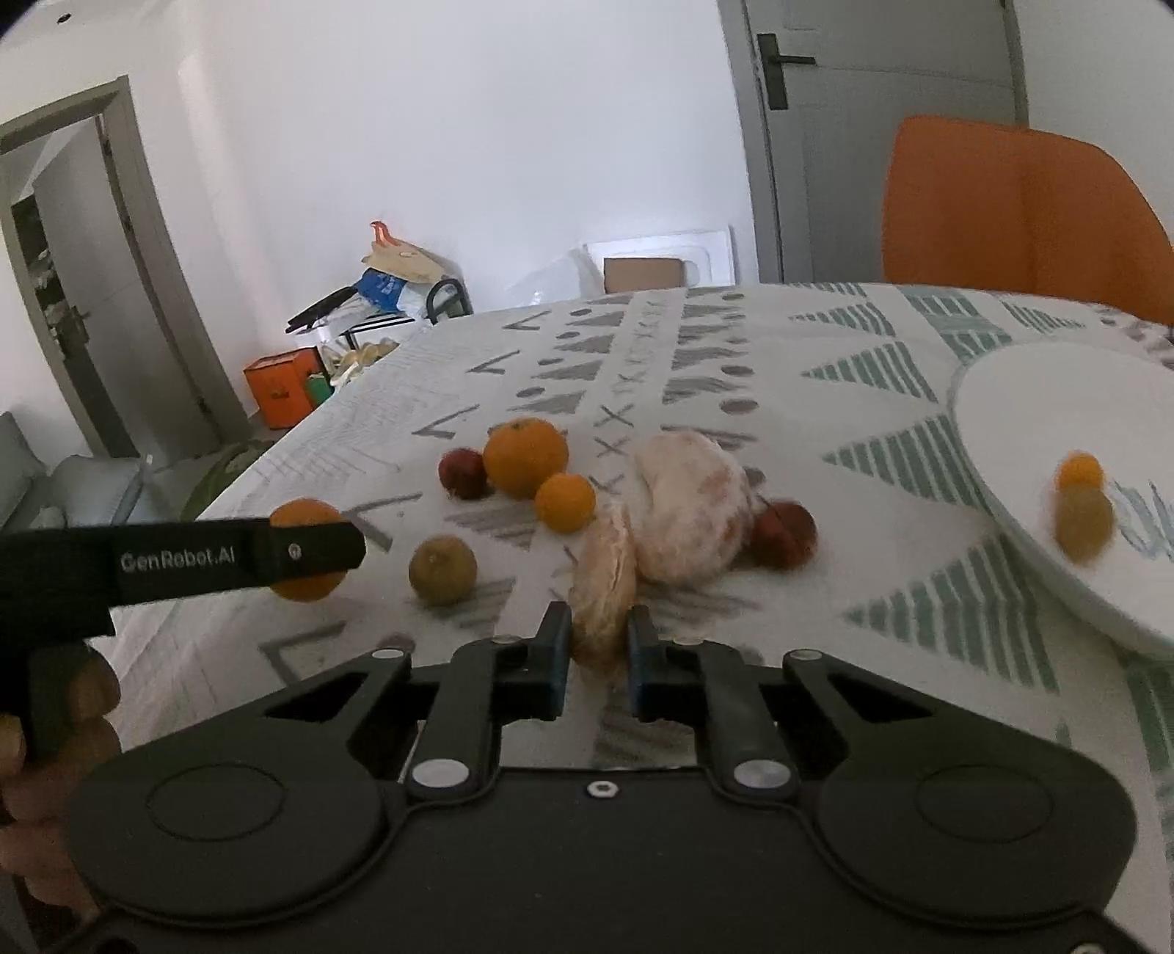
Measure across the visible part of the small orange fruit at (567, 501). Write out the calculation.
True size ≈ 2.5 cm
Edges: (546, 525), (586, 480)
Size in the image = √((586 − 546)² + (525 − 480)²) = 60 px
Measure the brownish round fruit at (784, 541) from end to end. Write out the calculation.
True size ≈ 2.4 cm
Edges: (784, 501), (784, 569)
Size in the image = 569 − 501 = 68 px
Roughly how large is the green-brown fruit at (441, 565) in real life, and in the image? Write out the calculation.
True size ≈ 2.6 cm
Edges: (434, 538), (451, 603)
Size in the image = √((451 − 434)² + (603 − 538)²) = 67 px
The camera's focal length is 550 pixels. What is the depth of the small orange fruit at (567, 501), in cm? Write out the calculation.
Distance = focal length × true size / size in the image = 550 × 2.5 / 60 = 22.9 cm
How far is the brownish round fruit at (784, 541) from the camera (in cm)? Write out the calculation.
Distance = focal length × true size / size in the image = 550 × 2.4 / 68 = 19.4 cm
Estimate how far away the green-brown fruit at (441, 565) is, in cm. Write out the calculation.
Distance = focal length × true size / size in the image = 550 × 2.6 / 67 = 21.3 cm
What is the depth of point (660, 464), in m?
0.240
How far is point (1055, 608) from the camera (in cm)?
14.1
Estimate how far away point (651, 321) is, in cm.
40.4
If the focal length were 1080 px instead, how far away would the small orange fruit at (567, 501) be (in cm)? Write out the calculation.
Distance = focal length × true size / size in the image = 1080 × 2.5 / 60 = 45.0 cm
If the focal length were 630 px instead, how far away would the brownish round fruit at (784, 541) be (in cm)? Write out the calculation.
Distance = focal length × true size / size in the image = 630 × 2.4 / 68 = 22.2 cm
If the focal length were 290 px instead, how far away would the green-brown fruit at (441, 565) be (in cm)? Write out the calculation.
Distance = focal length × true size / size in the image = 290 × 2.6 / 67 = 11.3 cm
